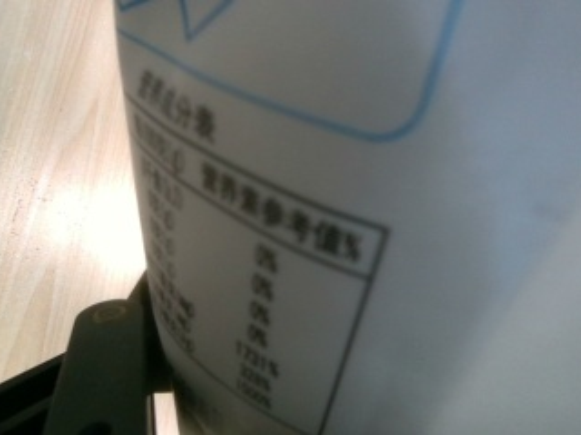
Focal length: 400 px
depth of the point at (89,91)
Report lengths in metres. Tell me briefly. Estimated at 0.185 m.
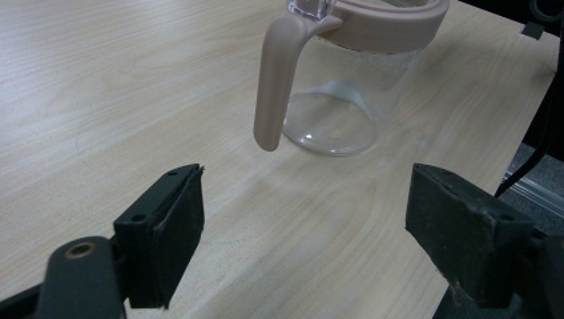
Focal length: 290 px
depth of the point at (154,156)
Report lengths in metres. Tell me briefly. Estimated at 0.176 m.
